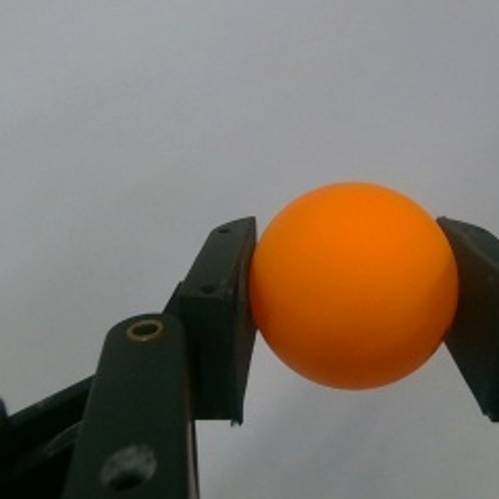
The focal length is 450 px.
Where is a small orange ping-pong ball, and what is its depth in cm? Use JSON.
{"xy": [352, 265], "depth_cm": 8.0}
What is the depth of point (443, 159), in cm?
27.2
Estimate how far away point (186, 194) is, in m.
0.23
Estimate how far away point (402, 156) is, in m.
0.27
